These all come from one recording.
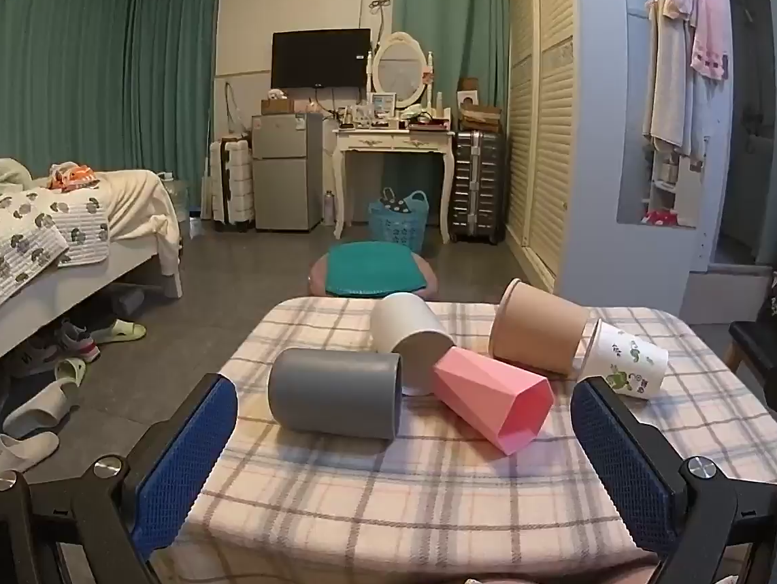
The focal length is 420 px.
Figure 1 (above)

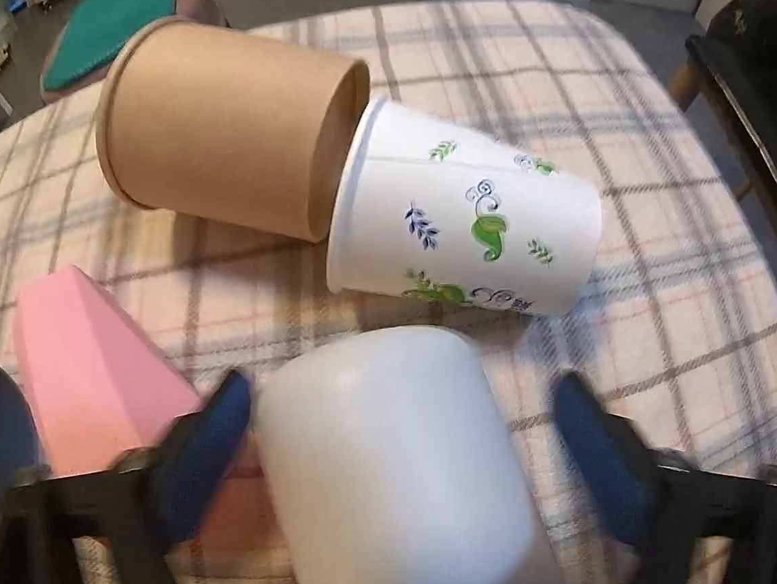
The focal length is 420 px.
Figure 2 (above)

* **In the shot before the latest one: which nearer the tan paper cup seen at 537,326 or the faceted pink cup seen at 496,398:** the faceted pink cup
